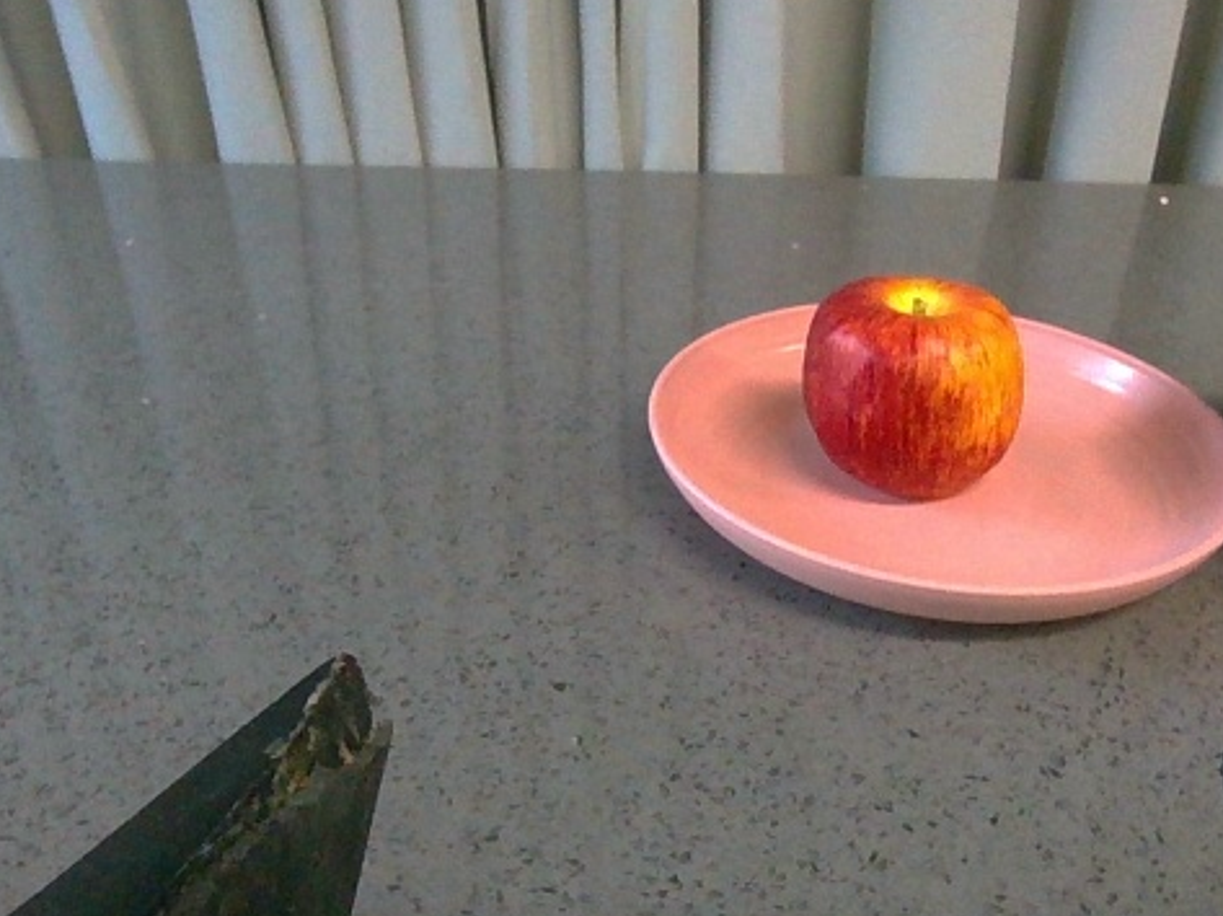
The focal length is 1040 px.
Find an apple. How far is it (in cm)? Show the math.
Position in the image: (916, 384)
Opposite edges: (912, 278), (912, 500)
Span in pixels = 500 - 278 = 222 px
Actual span ≈ 7.2 cm
Distance from the camera = focal length * actual span / span in pixels = 1040 * 7.2 / 222 = 33.7 cm
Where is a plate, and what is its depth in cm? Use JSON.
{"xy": [1107, 516], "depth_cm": 33.3}
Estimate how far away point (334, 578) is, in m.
0.308
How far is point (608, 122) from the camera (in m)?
0.707
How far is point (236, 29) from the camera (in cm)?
67.5
